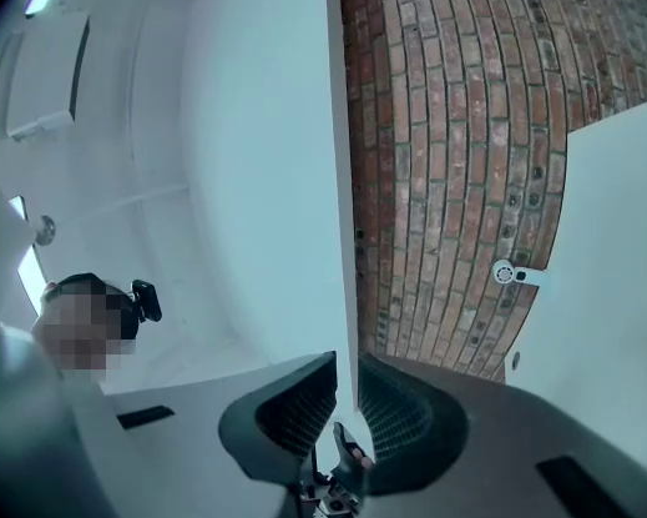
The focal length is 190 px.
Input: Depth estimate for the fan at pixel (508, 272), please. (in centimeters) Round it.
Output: Around 38 cm.
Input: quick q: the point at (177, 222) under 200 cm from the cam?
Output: yes
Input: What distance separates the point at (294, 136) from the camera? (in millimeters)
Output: Somewhere near 586 mm.
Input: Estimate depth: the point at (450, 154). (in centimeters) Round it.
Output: That's 43 cm.
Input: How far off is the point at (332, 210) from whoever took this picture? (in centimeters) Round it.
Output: Maybe 60 cm.
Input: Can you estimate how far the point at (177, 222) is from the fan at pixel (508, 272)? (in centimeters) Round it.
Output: Around 211 cm.
